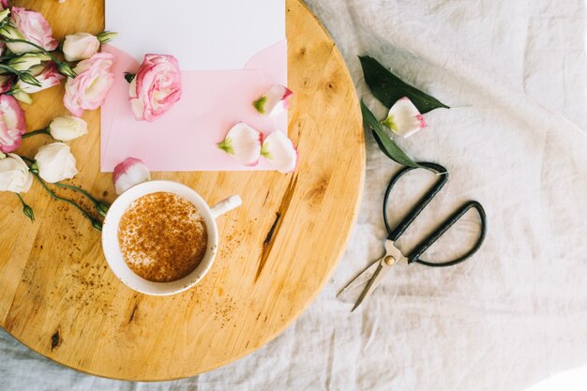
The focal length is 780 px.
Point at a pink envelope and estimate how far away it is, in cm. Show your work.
Position in the image: (192, 116)
Opposite edges: (102, 142), (286, 84)
Apparent size = sqrt((286 - 102)**2 + (142 - 84)**2) = 193 px
Physical size ~ 16.6 cm
Depth = focal length * physical size / apparent size = 780 * 16.6 / 193 = 67.1 cm
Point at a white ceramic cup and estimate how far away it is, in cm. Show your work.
Position in the image: (115, 247)
Opposite edges: (107, 261), (241, 201)
Apparent size = sqrt((241 - 107)**2 + (261 - 201)**2) = 147 px
Physical size ~ 12.0 cm
Depth = focal length * physical size / apparent size = 780 * 12.0 / 147 = 63.7 cm
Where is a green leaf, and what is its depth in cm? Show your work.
Position in the image: (395, 87)
Opposite edges: (361, 65), (449, 108)
Apparent size = sqrt((449 - 361)**2 + (108 - 65)**2) = 98 px
Physical size ~ 9.2 cm
Depth = focal length * physical size / apparent size = 780 * 9.2 / 98 = 73.2 cm
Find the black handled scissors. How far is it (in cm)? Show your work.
Position in the image: (421, 248)
Opposite edges: (353, 308), (475, 201)
Apparent size = sqrt((475 - 353)**2 + (308 - 201)**2) = 162 px
Physical size ~ 15.3 cm
Depth = focal length * physical size / apparent size = 780 * 15.3 / 162 = 73.7 cm
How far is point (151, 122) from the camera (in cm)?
67.2
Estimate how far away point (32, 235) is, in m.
0.671
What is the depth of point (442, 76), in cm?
75.3
